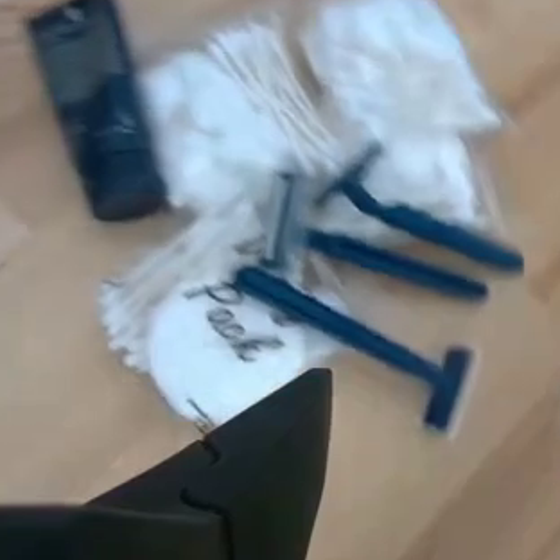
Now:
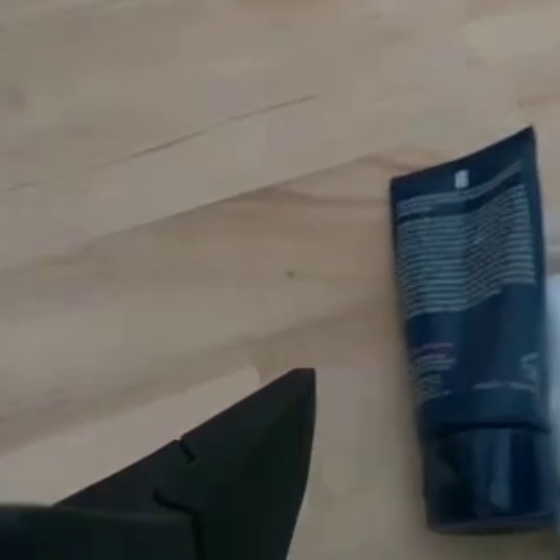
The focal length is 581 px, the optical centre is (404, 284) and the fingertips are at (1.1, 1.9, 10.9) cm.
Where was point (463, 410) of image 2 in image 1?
[98, 148]
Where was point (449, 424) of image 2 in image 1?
[93, 157]
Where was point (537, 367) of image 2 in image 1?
[135, 120]
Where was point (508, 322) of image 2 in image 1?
[112, 96]
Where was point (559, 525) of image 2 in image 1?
[165, 195]
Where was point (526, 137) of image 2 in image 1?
out of view
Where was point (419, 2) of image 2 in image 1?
out of view
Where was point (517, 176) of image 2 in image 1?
[105, 10]
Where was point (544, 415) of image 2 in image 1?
[146, 144]
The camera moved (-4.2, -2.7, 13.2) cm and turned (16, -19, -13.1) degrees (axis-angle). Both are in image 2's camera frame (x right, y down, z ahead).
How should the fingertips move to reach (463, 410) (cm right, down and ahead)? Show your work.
Same point in image 1: (98, 148)
Lens distortion: small
Without the rotation = (98, 148) rotated by (-16, 19, 13.1) degrees = (335, 281)
Disparity in y = 281 − 410 = -129 px
Pixels from centre = 281 − 284 = -3 px
Depth = (focal length × move down − pixels from centre × move ahead) / disparity = (581 × (-2.7) − (-3) × 13.2) / (-129) = (-1568.7 − (-39.6)) / (-129) = -1529.1 / (-129) = 11.9 cm
Right of the camera = (x − centre x) × depth / focal length = (463 − 404) × 11.9 / 581 = 1.2 cm
Down from the camera = (y − centre y) × depth / focal length = (410 − 284) × 11.9 / 581 = 2.6 cm
From the fingertips = (right, down, depth) − fingertips = (1.2, 2.6, 11.9) − (1.1, 1.9, 10.9) = (0.1, 0.7, 1.0) cm
Would closing now pinch that exact spot? maybe
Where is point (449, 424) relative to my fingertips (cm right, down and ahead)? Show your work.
Same point in image 1: (93, 157)
Lens distortion: small
Without the rotation = (93, 157) rotated by (-16, 19, 13.1) degrees = (329, 288)
Disparity in y = 288 − 424 = -136 px
Pixels from centre = 288 − 284 = 4 px
Depth = (focal length × move down − pixels from centre × move ahead) / disparity = (581 × (-2.7) − 4 × 13.2) / (-136) = (-1568.7 − 52.8) / (-136) = -1621.5 / (-136) = 11.9 cm
Right of the camera = (x − centre x) × depth / focal length = (449 − 404) × 11.9 / 581 = 0.9 cm
Down from the camera = (y − centre y) × depth / focal length = (424 − 284) × 11.9 / 581 = 2.9 cm
From the fingertips = (right, down, depth) − fingertips = (0.9, 2.9, 11.9) − (1.1, 1.9, 10.9) = (-0.2, 1.0, 1.0) cm
Would closing now pinch that exact spot? maybe
